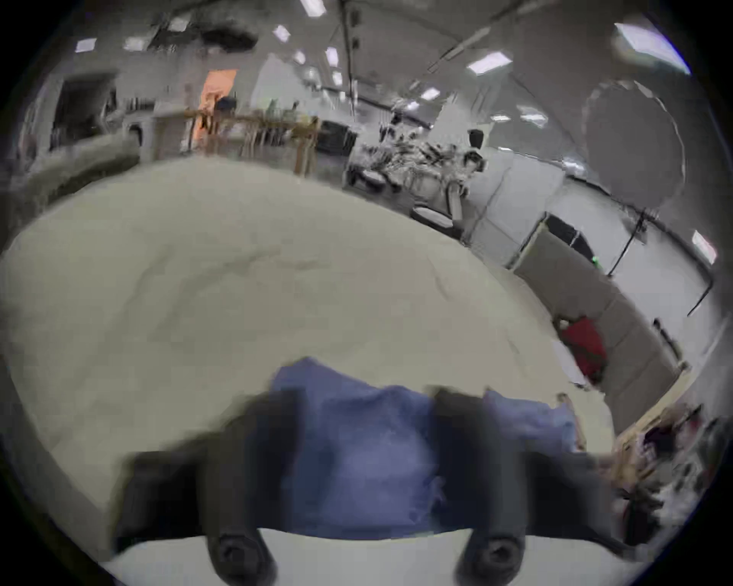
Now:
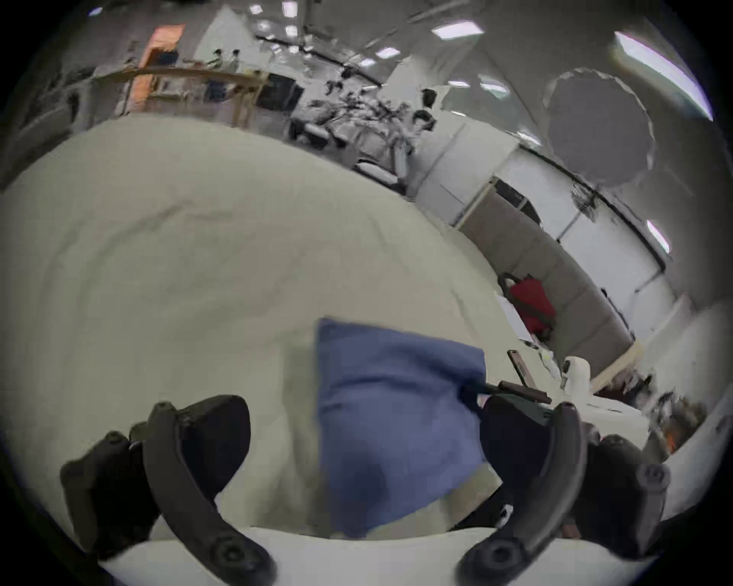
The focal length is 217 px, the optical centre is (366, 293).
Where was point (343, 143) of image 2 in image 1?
[398, 188]
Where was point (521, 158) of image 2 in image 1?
[570, 189]
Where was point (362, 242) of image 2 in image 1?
[424, 289]
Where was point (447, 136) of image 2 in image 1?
[497, 174]
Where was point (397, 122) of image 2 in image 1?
[449, 165]
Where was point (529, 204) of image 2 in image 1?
[581, 237]
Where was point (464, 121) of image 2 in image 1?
[512, 157]
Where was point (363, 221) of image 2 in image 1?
[424, 268]
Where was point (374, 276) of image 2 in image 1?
[436, 321]
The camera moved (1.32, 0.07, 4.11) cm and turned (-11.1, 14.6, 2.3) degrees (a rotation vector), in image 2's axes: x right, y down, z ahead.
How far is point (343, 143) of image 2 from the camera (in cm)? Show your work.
In image 1: (398, 188)
Lens distortion: too large to triangulate
Depth: about 382.7 cm
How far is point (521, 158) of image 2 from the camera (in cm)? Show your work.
In image 1: (570, 189)
Lens distortion: too large to triangulate
Depth: about 528.8 cm
